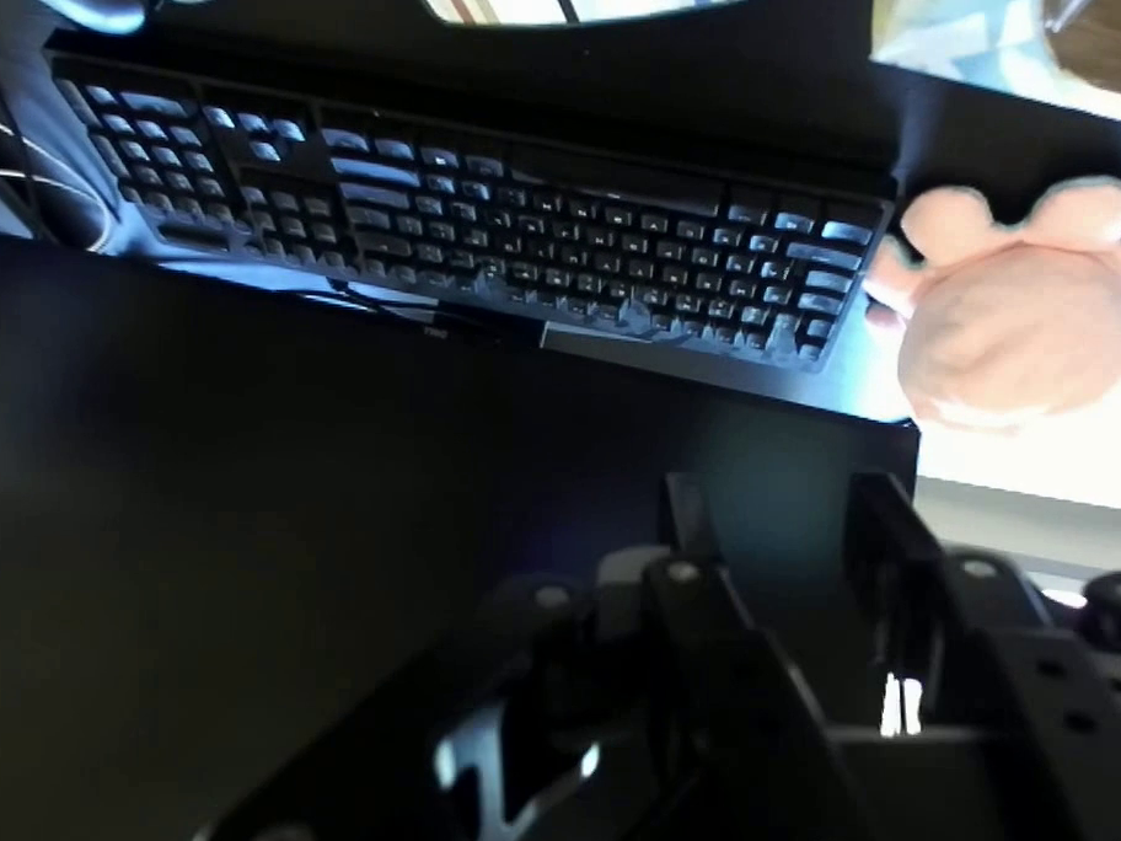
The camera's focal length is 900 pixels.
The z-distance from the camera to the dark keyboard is 45.2 cm.
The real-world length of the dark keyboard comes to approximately 39.3 cm.
